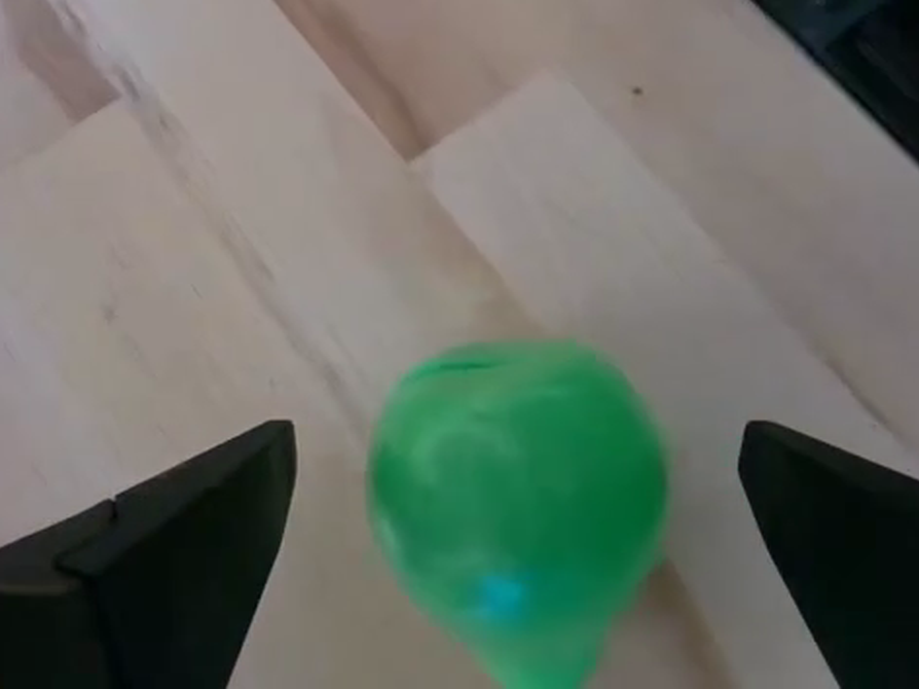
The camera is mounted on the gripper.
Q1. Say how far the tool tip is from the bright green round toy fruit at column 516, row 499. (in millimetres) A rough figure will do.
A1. Roughly 22 mm.

